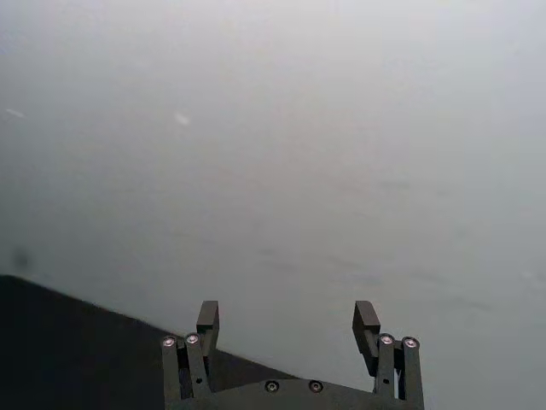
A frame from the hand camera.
Input: Distance of pixel [243, 338] from the lens?
A: 0.27 meters
B: 0.52 meters
Output: B
Input: Tell me whether pixel [230, 111] is closer to the camera than pixel [512, 346].
A: No
B: Yes
Output: A
Input: How far is pixel [96, 374] from pixel [243, 338]?
A: 0.07 meters
B: 0.15 meters
C: 0.21 meters
D: 0.11 meters
Output: C
Input: Could you estimate how far pixel [96, 374] is from the camera?
A: 0.27 meters
B: 0.47 meters
Output: B
Input: Work out how far pixel [357, 165] is from the camera's viewpoint.
A: 0.40 meters
B: 0.20 meters
C: 0.80 meters
D: 0.10 meters
Output: A
Input: Please give distance of pixel [512, 346] from pixel [153, 92].
A: 1.78 meters
B: 1.22 meters
C: 0.57 meters
D: 0.83 meters
Output: C
Input: Could you estimate how far pixel [493, 262] is from the camera?
A: 0.57 meters
B: 0.22 meters
C: 0.35 meters
Output: C
Input: Give me the depth of pixel [153, 92].
A: 0.27 meters
B: 0.15 meters
C: 0.51 meters
Output: C
